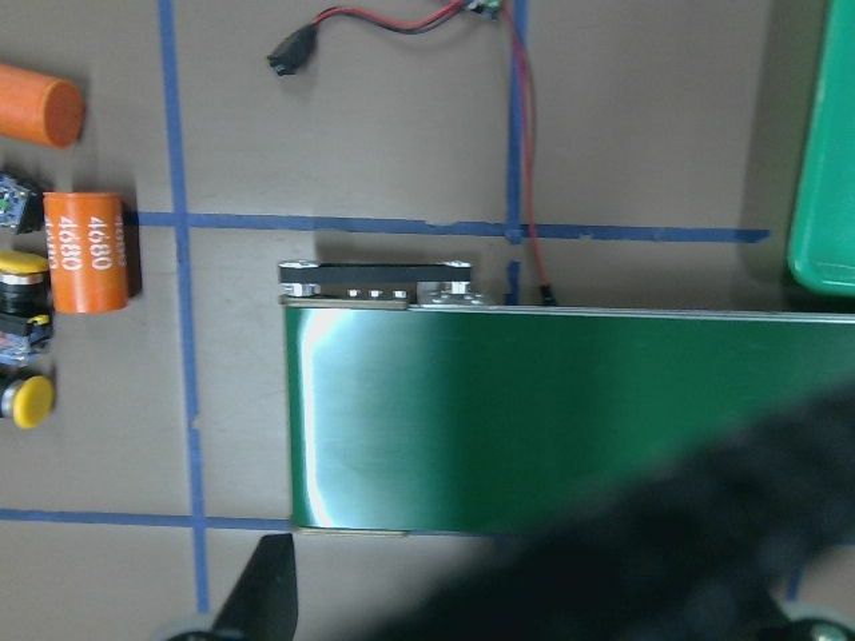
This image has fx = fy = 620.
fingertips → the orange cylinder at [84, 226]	14.3 inches
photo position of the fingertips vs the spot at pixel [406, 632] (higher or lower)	higher
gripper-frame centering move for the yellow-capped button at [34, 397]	12.0 inches left, then 1.2 inches down
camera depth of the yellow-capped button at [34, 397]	17.7 inches
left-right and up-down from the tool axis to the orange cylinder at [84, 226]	9.5 inches left, then 3.6 inches up
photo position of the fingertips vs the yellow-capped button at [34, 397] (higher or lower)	lower
